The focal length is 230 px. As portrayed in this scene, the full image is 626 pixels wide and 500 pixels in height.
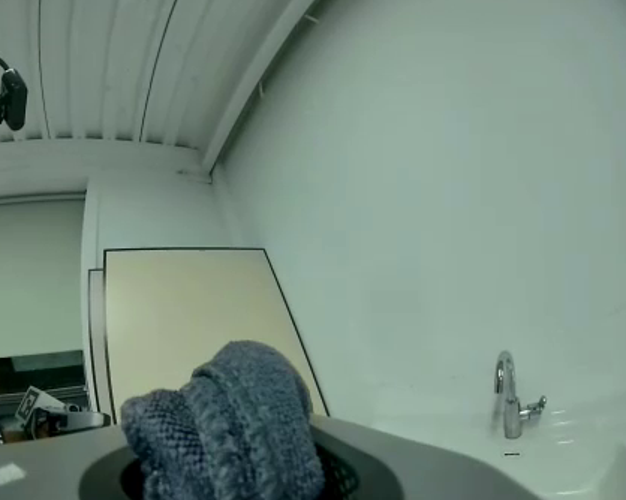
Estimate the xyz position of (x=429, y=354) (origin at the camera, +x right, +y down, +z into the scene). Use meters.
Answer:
(0.424, 0.340, 0.737)

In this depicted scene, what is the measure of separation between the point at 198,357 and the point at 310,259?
0.714 metres

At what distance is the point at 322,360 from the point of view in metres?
1.056

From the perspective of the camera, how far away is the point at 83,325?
2.622ft

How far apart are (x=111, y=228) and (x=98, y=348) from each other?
2.722 feet

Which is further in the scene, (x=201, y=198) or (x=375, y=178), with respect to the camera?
(x=201, y=198)

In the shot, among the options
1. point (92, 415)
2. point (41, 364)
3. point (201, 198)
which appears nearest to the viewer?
point (92, 415)

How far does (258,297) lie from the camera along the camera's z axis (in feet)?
3.785

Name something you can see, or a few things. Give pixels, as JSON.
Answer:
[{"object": "dark blue knitted cloth", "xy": [223, 457]}]

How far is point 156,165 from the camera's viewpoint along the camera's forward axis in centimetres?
158.0

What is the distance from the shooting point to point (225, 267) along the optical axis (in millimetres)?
1145

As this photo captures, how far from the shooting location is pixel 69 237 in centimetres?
105.8

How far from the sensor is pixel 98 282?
89.1cm

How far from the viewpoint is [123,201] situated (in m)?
1.279

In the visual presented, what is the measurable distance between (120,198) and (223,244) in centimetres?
87.2

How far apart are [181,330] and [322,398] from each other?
0.784 meters

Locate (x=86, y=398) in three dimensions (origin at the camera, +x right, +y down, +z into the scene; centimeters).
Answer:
(-141.6, 92.2, 75.4)

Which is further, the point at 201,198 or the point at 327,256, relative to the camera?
the point at 201,198
